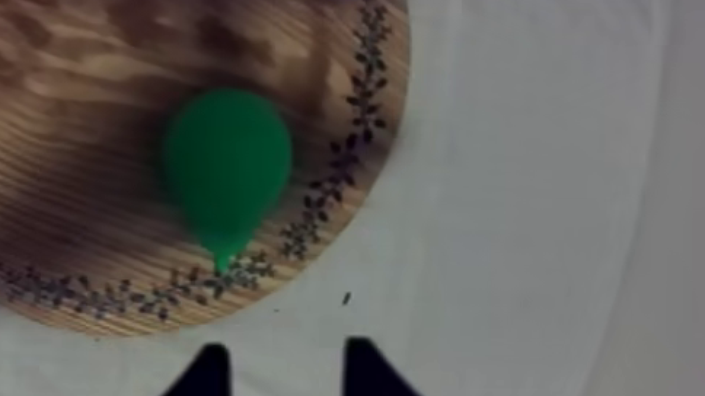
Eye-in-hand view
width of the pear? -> 61 mm
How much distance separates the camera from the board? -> 257 mm
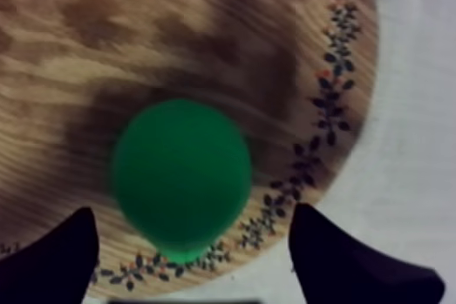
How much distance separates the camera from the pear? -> 126 mm
